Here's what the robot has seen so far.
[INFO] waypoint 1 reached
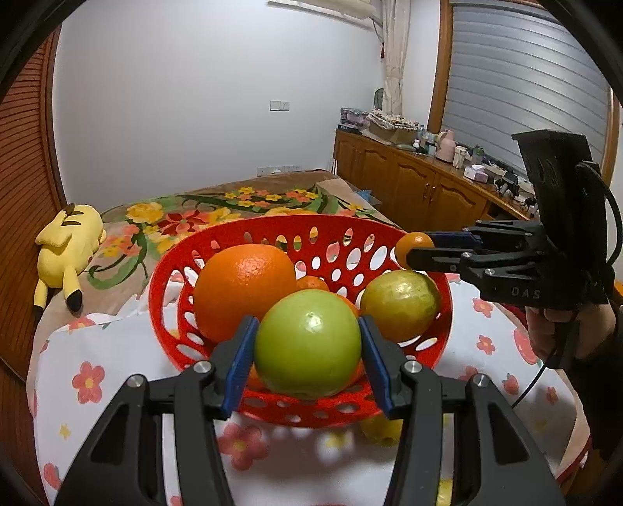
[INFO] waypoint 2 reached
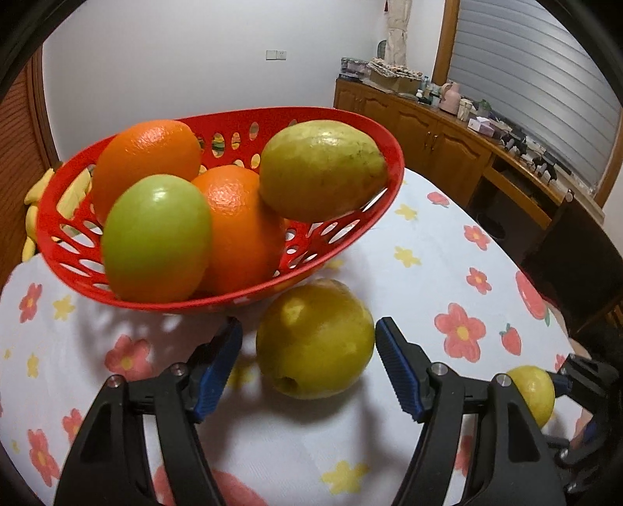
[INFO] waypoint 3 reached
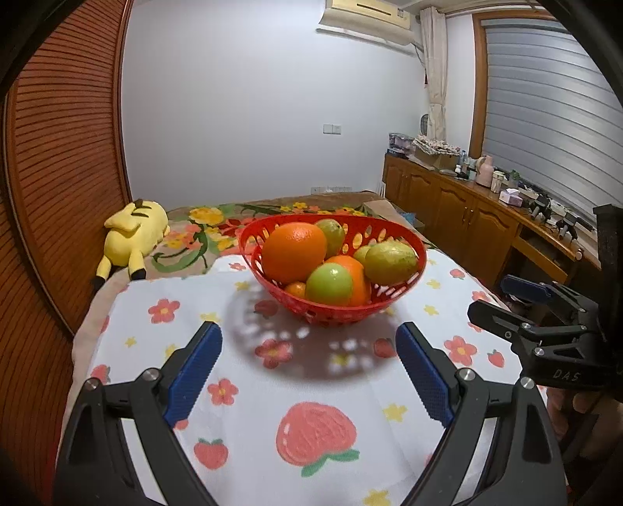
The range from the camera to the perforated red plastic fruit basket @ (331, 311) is 225 mm.
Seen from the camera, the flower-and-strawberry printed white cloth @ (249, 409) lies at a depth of 206 mm.
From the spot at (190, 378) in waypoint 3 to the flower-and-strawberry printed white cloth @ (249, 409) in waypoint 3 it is 168 mm.
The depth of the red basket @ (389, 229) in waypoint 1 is 254 mm.
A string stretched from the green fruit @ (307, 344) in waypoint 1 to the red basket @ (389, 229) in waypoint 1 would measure 198 mm.
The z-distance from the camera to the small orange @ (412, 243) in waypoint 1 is 178 mm.
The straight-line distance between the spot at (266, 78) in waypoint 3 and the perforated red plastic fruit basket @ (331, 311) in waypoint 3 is 2052 mm.
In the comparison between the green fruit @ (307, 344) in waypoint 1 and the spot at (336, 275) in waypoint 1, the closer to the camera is the green fruit @ (307, 344) in waypoint 1.
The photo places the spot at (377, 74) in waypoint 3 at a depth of 1692 mm.
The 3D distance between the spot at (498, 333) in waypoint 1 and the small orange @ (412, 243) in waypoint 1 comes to 255 mm.
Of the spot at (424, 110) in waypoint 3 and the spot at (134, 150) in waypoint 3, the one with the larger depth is the spot at (424, 110) in waypoint 3.
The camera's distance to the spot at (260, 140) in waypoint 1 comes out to 1823 mm.
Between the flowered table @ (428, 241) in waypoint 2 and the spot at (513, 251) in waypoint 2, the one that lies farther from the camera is the spot at (513, 251) in waypoint 2.
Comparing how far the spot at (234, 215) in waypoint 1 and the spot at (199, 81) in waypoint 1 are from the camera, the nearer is the spot at (234, 215) in waypoint 1.
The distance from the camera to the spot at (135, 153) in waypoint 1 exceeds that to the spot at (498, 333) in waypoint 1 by 1083 mm.
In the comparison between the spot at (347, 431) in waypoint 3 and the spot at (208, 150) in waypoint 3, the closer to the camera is the spot at (347, 431) in waypoint 3.
